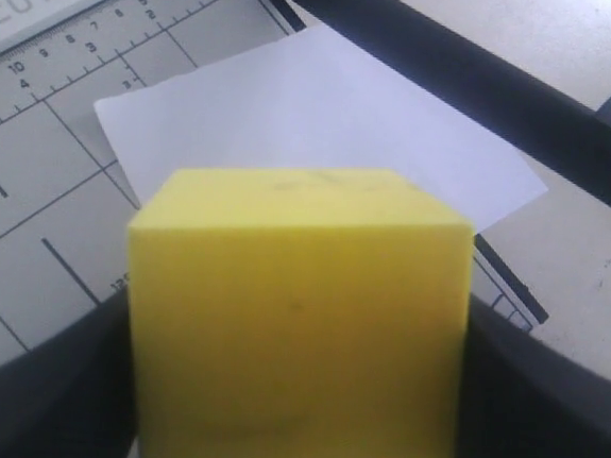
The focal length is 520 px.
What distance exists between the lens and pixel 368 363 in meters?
0.097

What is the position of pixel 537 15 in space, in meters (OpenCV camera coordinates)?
(0.133, -0.123, 0.298)

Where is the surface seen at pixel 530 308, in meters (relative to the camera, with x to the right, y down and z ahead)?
(0.090, 0.032, 0.213)

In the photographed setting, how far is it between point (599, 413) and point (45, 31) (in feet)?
0.611

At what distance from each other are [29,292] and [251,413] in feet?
0.316

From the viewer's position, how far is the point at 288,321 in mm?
93

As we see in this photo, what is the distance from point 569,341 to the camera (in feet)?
0.846

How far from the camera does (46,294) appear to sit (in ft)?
0.524

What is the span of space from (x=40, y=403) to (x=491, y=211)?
198mm

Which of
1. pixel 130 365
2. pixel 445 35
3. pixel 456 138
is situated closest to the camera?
pixel 130 365

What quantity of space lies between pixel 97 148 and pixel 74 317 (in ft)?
0.180

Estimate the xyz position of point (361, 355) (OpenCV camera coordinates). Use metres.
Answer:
(0.010, 0.023, 0.096)

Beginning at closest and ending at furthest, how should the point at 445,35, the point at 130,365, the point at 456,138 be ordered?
the point at 130,365 → the point at 445,35 → the point at 456,138

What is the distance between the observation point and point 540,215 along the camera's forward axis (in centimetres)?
26.8

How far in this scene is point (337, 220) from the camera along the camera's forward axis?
95 millimetres

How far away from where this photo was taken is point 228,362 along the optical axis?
0.094 meters

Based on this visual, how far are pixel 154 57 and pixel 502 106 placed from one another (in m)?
0.120

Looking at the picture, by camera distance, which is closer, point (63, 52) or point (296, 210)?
point (296, 210)

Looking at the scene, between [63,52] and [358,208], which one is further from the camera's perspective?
[63,52]

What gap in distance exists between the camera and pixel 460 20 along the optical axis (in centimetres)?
28.0

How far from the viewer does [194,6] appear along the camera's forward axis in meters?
0.194

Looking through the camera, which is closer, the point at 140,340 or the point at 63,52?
the point at 140,340
